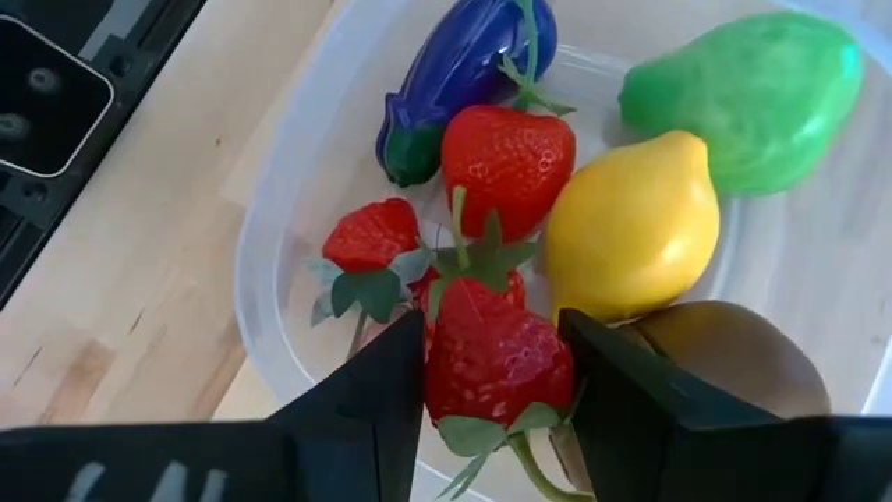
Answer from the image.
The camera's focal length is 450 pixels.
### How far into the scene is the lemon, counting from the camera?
About 10.9 cm

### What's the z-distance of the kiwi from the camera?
About 9.7 cm

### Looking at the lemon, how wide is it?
About 4.6 cm

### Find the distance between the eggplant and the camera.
About 13.3 cm

